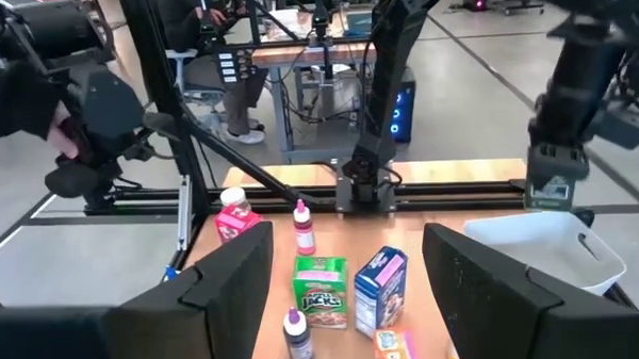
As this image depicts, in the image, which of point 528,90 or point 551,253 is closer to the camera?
point 551,253

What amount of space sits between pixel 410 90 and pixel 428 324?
2037 mm

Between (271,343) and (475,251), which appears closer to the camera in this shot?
(475,251)

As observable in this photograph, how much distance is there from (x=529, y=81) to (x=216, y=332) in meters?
4.029

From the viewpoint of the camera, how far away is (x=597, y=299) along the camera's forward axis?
62 millimetres

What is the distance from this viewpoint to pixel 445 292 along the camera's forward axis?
0.091 m

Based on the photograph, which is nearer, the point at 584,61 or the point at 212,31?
the point at 584,61

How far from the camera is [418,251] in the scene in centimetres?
64.5

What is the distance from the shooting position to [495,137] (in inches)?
101.76

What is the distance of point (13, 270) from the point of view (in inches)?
71.81

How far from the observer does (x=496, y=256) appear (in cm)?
8.0

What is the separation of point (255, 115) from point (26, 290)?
6.278ft

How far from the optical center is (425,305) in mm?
552

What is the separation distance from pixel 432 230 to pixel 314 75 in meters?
3.100

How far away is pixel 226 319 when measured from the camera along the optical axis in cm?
6.7

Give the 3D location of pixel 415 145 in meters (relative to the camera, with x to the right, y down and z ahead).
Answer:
(0.716, -0.254, 2.571)

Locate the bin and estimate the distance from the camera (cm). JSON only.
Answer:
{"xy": [550, 248], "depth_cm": 61.5}

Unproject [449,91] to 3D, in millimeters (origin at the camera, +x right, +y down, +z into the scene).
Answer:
(1268, -860, 3353)
